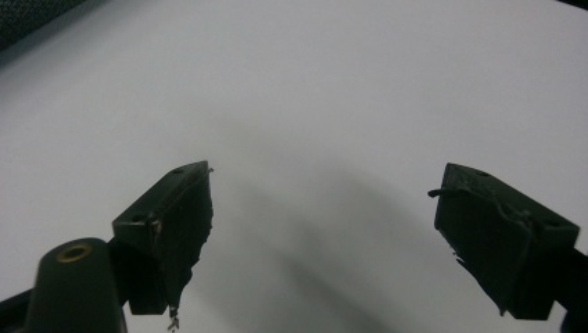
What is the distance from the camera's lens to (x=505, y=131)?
0.683 feet

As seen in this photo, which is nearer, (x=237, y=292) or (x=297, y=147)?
(x=237, y=292)

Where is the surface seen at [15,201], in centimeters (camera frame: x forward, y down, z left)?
(16.2, 1.9, 15.0)

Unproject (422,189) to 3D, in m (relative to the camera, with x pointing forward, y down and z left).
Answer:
(0.182, 0.013, -0.078)

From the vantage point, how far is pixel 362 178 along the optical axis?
0.599 feet

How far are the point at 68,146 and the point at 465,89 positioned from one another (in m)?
0.273

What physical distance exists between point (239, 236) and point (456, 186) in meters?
0.111

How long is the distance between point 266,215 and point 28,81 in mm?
188

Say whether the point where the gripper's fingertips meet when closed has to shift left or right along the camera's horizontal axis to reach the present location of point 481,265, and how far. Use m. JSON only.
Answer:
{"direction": "right", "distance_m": 0.040}

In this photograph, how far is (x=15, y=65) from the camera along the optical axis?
0.207 metres

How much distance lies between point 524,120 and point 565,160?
0.119 ft

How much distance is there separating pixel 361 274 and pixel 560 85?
226 mm

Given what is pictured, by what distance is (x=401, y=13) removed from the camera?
0.266m

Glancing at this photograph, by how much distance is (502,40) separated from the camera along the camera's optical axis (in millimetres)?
256

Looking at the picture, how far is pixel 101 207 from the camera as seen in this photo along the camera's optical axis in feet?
0.536

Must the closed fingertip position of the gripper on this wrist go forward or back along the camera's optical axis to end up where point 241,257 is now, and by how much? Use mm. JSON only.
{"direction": "forward", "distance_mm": 43}

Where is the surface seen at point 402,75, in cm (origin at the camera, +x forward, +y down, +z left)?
(22.8, -7.0, -8.4)

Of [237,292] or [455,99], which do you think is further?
[455,99]

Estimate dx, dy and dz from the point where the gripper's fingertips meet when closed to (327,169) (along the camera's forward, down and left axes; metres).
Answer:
(0.072, -0.007, -0.012)

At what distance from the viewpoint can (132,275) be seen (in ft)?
0.219

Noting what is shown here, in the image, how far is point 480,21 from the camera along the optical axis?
26.8cm

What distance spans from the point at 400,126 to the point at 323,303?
124mm

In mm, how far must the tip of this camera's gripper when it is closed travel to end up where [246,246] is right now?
66

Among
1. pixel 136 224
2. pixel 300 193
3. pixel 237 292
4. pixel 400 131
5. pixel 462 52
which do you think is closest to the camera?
pixel 136 224

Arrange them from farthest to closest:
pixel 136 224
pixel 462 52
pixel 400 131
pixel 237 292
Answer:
1. pixel 462 52
2. pixel 400 131
3. pixel 237 292
4. pixel 136 224

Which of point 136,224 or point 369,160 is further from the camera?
point 369,160

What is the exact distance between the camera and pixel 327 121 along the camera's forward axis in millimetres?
202
